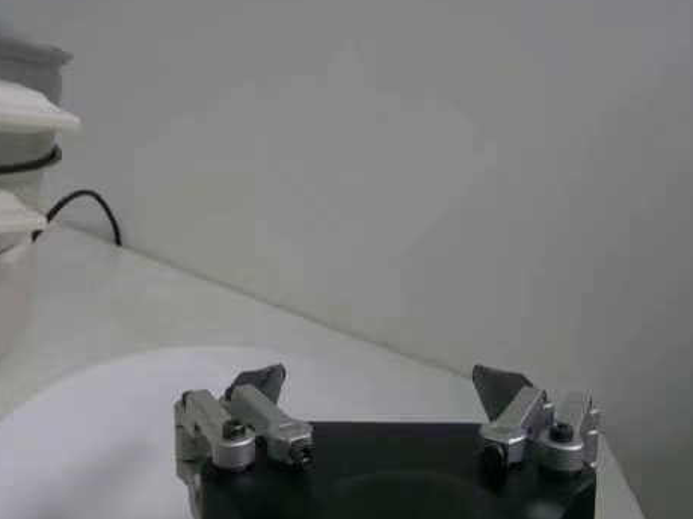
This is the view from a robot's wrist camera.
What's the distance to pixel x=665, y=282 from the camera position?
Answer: roughly 475 mm
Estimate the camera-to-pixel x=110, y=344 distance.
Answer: roughly 421 mm
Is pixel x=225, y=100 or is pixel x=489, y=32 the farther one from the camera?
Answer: pixel x=225, y=100
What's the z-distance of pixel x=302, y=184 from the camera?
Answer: roughly 557 mm
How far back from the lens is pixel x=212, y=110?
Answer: roughly 577 mm
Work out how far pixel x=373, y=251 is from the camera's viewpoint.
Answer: roughly 547 mm
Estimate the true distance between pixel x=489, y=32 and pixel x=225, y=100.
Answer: roughly 299 mm
